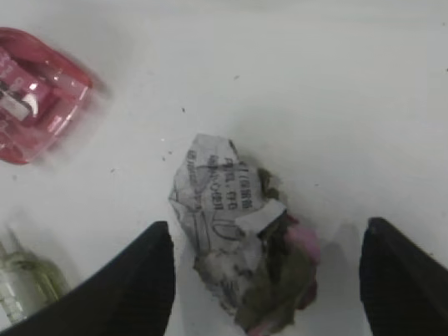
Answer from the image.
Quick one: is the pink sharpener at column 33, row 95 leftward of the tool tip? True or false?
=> True.
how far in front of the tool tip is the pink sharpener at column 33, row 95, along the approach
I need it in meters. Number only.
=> 0.025
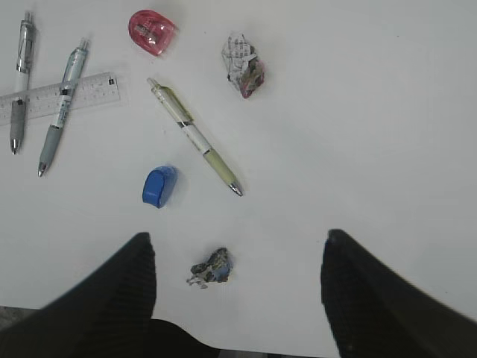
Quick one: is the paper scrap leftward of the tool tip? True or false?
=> True.
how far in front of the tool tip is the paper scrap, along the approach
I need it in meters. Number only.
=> 0.173
